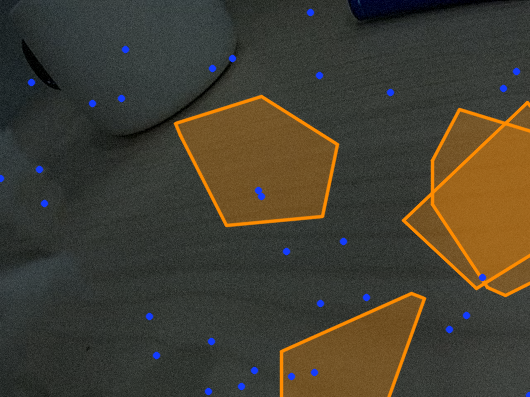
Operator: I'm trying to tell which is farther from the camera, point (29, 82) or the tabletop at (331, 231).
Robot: Point (29, 82)
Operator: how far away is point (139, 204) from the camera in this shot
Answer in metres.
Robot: 0.161m
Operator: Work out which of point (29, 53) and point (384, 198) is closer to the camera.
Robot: Point (384, 198)
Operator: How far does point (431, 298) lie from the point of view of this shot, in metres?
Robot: 0.085m
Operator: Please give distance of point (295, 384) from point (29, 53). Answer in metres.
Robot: 0.218m
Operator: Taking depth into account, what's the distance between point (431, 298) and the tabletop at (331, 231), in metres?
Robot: 0.031m
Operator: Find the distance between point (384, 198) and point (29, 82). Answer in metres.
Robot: 0.547m
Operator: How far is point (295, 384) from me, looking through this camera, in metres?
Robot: 0.086m
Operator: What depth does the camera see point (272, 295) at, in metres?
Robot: 0.104m
